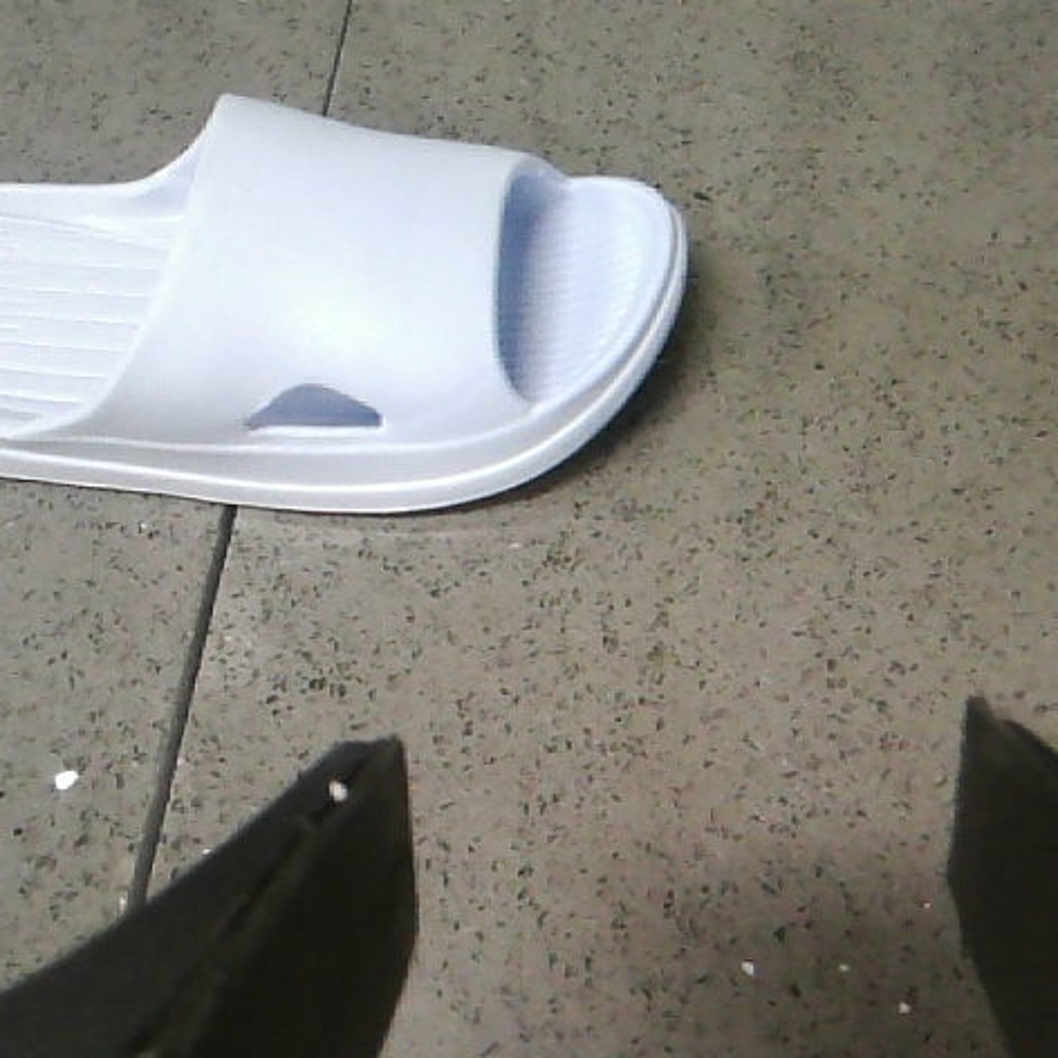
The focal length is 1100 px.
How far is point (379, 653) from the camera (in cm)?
26.5
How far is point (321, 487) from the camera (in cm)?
27.6
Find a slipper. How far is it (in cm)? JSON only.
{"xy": [328, 314], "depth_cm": 26.2}
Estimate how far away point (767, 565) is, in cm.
27.6
